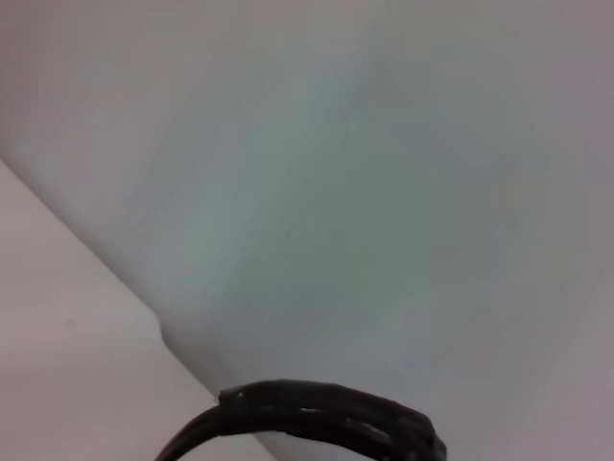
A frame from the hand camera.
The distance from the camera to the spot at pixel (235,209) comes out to 22.4 inches.
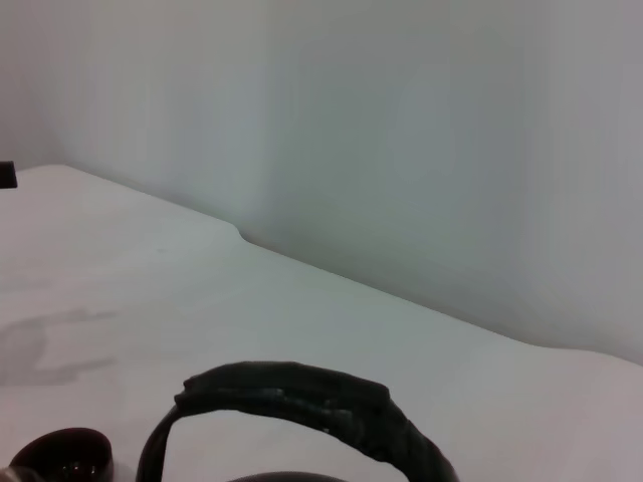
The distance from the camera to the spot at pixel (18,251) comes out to 25.3 inches.
